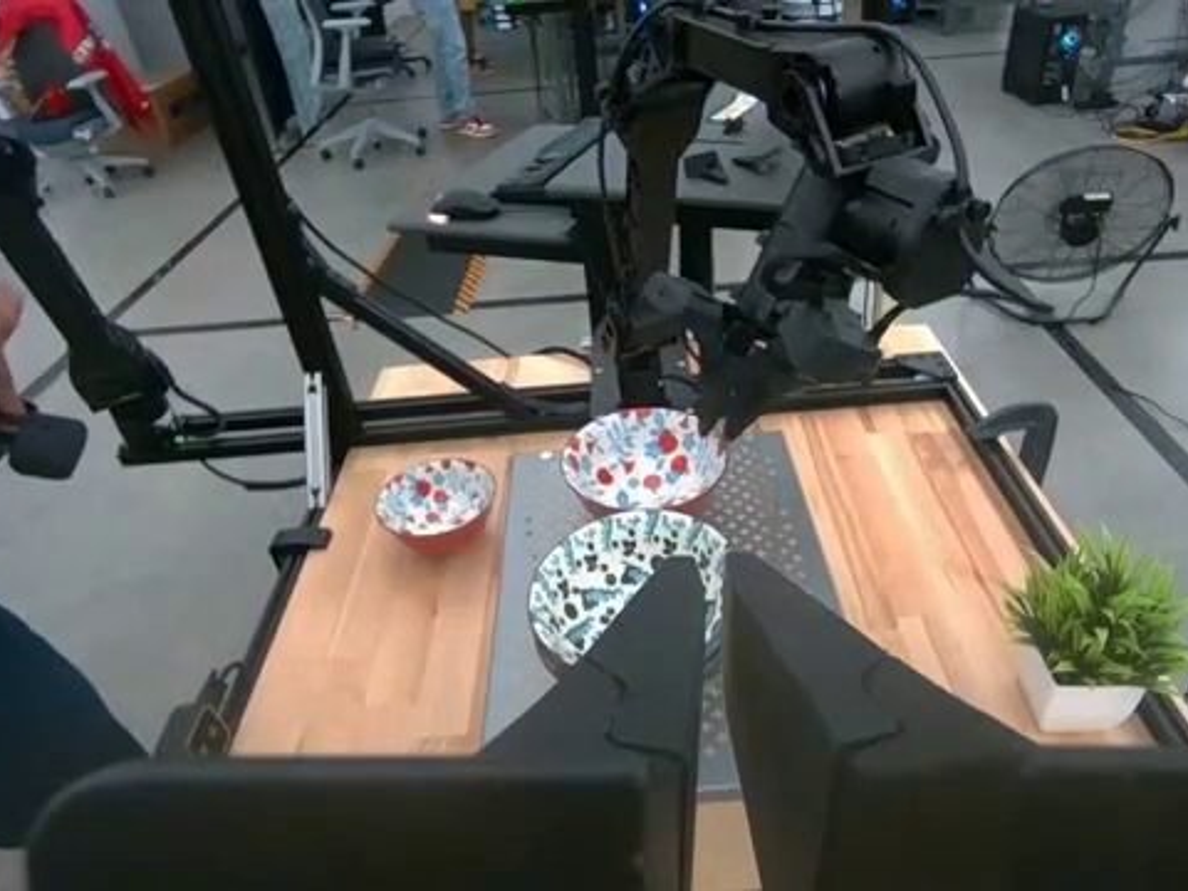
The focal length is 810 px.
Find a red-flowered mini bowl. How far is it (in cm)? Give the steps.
Pixel: (436, 496)
Edge pixels: (377, 506), (488, 506)
Size in pixels = 488 - 377 = 111 px
Physical size ≈ 11.4 cm
Distance = focal length × physical size / size in pixels = 810 × 11.4 / 111 = 83.2 cm
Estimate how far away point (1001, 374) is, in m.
2.524
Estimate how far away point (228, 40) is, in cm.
70.1
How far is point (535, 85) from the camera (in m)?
4.596
